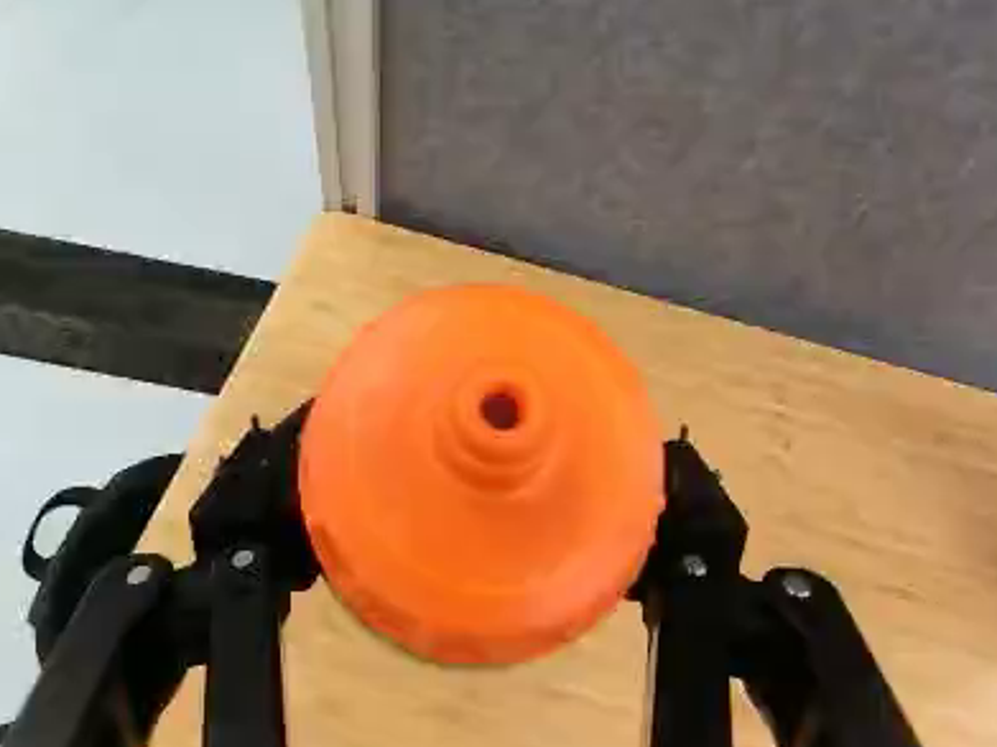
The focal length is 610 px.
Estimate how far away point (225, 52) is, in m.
1.655
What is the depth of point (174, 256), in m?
1.283
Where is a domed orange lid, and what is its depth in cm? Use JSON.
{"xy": [480, 480], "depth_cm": 10.2}
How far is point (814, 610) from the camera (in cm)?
11.5
